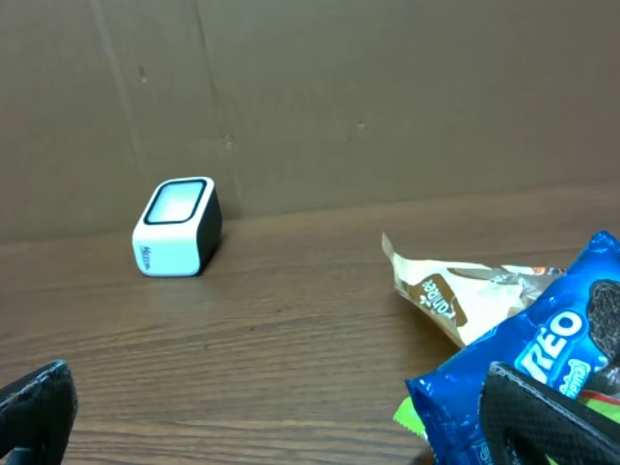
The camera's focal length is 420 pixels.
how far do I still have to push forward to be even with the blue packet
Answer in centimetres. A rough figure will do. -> 11 centimeters in the pointing direction.
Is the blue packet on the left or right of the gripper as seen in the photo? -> The blue packet? right.
